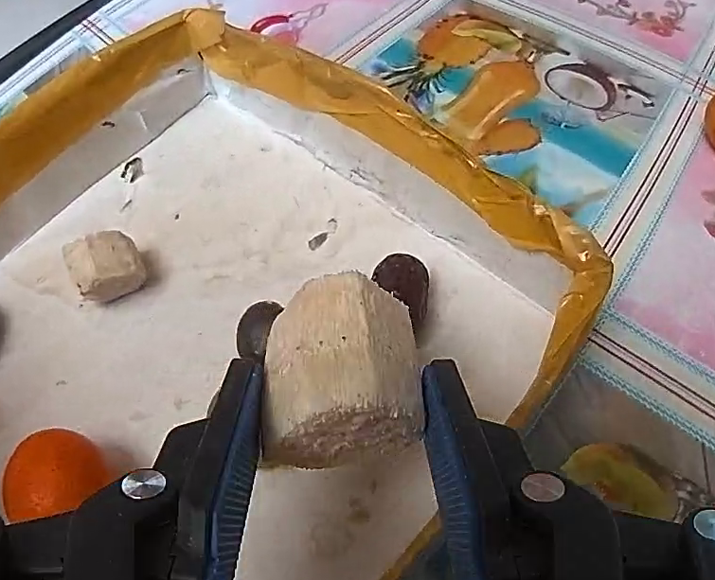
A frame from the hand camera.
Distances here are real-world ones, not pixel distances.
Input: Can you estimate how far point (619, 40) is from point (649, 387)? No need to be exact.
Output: approx. 7 inches
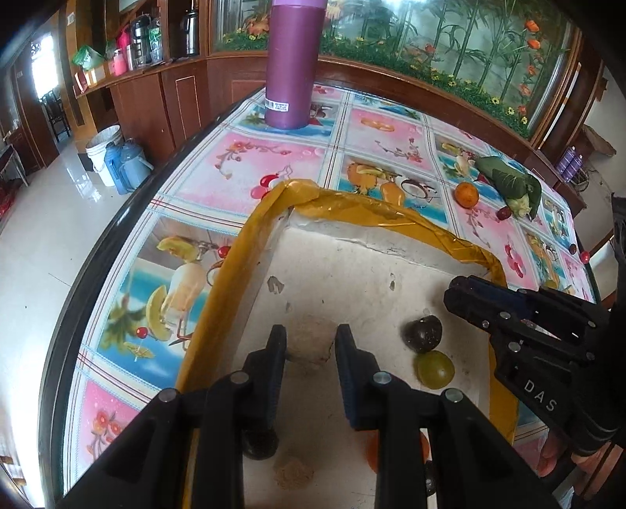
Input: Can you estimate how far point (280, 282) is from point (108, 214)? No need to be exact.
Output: approx. 62 inches
